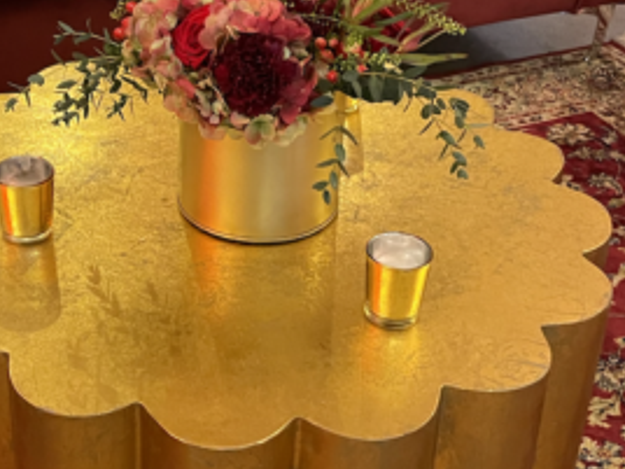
Q1. If you measured straight from the gold scalloped coffee table located at (x=241, y=425) to the flower arrangement located at (x=260, y=36) with a ruler, what would you get in feet?
A1. 1.0 ft

Q2. I'd like to know the distance between the gold cylindrical vase located at (x=257, y=183) and the gold votive candle holder located at (x=397, y=278). In feet, please.
A2. 0.5 ft

Q3. How far does the spot at (x=87, y=446) lie from the point of view of this shot in feet?
A3. 4.6 ft

Q4. The flower arrangement: less than 9 ft from camera?
A4. yes

Q5. How far is the spot at (x=87, y=446) away from the spot at (x=467, y=176) in feet?
A5. 1.5 ft

